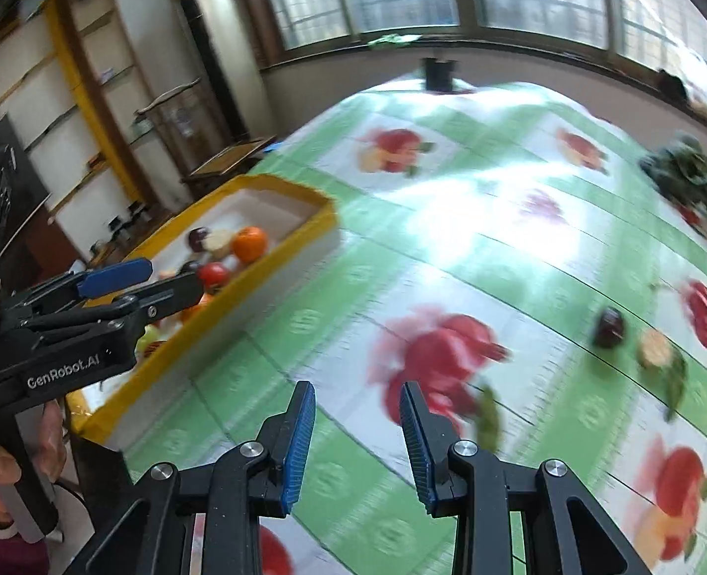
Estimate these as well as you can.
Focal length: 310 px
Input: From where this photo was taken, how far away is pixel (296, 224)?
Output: Pixel (296, 224) sits 0.310 m from the camera.
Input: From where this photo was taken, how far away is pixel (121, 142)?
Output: Pixel (121, 142) sits 1.320 m from the camera.
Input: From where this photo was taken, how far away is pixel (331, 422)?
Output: Pixel (331, 422) sits 0.170 m from the camera.
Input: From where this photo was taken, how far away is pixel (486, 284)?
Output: Pixel (486, 284) sits 0.216 m from the camera.
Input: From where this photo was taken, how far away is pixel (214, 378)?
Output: Pixel (214, 378) sits 0.209 m from the camera.
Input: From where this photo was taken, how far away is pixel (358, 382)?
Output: Pixel (358, 382) sits 0.185 m from the camera.
